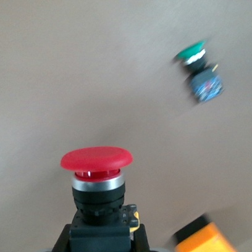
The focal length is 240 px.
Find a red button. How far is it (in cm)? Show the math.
Position in the image: (96, 160)
Edges: (60, 164), (129, 164)
Span in pixels = 129 - 60 = 69 px
Real span: about 3.6 cm
Depth = focal length * real span / span in pixels = 240 * 3.6 / 69 = 12.5 cm
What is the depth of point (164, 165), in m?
0.40
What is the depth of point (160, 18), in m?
0.34
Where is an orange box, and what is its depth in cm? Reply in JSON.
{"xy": [208, 247], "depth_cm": 37.4}
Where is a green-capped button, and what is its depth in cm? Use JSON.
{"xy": [199, 68], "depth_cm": 33.9}
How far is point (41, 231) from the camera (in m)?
0.45
